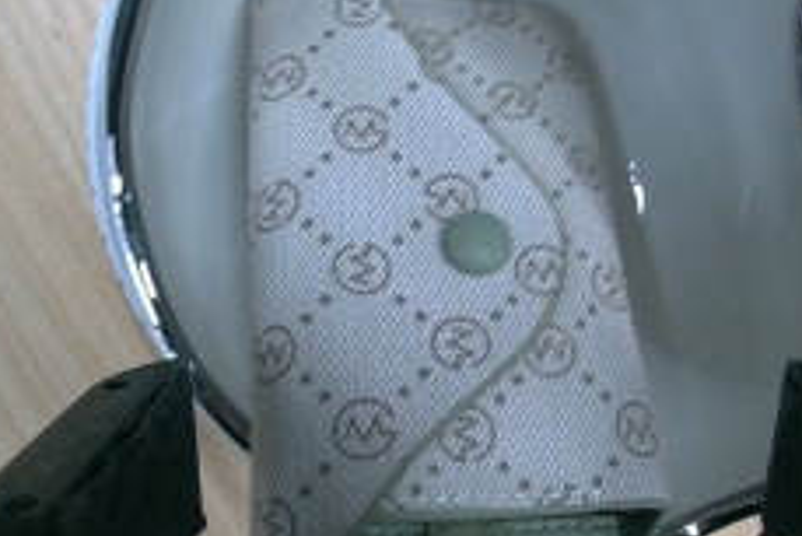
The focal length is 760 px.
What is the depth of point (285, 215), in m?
0.114
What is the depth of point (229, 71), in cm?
12.9
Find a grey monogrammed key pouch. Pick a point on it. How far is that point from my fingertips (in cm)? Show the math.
Where the fingertips would meet: at (475, 397), depth: about 11.2 cm
Grey monogrammed key pouch: at (450, 401), depth: about 10.4 cm
Forward = object depth - fingertip depth = 10.4 - 11.2 = -0.8 cm
Right of the fingertips: about -0.4 cm
Down from the fingertips: about 0.0 cm
Total distance = sqrt(forward^2 + right^2 + down^2) = sqrt((-0.8)^2 + (-0.4)^2 + 0.0^2) = 0.9 cm
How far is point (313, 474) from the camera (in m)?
0.101
